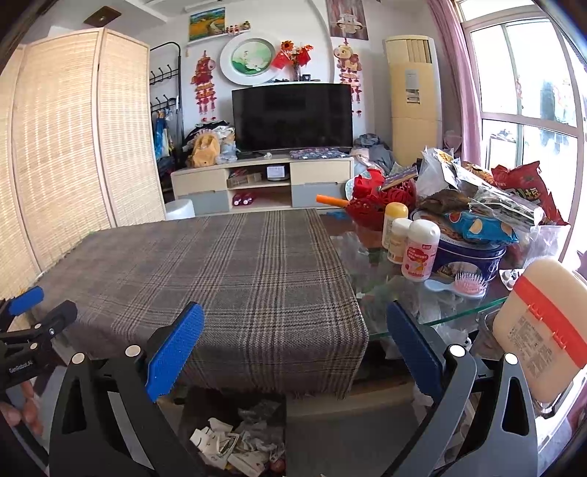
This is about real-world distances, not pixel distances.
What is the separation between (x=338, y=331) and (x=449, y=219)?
1.131 ft

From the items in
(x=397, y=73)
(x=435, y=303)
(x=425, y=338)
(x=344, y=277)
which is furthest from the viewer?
(x=397, y=73)

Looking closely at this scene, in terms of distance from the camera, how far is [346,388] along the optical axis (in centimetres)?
31.2

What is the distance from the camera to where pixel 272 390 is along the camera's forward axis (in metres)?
0.33

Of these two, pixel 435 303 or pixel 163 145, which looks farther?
pixel 163 145

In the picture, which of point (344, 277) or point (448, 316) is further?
point (344, 277)

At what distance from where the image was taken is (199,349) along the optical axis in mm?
274

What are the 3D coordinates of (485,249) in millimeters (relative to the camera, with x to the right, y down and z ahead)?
(359, 15, 306)

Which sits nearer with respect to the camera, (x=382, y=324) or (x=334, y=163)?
(x=382, y=324)

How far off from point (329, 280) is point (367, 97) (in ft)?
7.08

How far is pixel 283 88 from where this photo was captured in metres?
1.67

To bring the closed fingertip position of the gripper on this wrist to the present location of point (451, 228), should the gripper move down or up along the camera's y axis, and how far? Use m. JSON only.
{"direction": "up", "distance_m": 0.066}

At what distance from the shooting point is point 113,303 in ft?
1.09

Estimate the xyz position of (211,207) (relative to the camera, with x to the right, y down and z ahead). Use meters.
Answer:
(-0.664, -0.283, 1.761)

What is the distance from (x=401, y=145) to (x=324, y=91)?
2.693 feet

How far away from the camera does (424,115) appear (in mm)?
1413

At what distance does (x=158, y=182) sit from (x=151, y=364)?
1517mm

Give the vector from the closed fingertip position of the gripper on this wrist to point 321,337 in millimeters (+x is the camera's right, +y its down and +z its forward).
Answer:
(37, 90, 149)

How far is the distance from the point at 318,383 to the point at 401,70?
218.3 centimetres

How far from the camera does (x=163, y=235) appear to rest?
2.033 feet

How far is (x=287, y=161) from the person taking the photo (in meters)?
1.61

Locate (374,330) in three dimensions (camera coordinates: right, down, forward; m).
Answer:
(0.116, 0.127, 0.291)

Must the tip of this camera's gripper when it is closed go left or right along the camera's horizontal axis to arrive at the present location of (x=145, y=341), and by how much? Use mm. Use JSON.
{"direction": "left", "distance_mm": 228}

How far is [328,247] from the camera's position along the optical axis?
494mm

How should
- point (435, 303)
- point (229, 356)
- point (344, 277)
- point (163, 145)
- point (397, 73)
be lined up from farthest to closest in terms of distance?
point (163, 145) → point (397, 73) → point (344, 277) → point (435, 303) → point (229, 356)

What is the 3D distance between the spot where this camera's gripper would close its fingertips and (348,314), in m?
0.21

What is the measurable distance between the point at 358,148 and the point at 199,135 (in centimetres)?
136.9
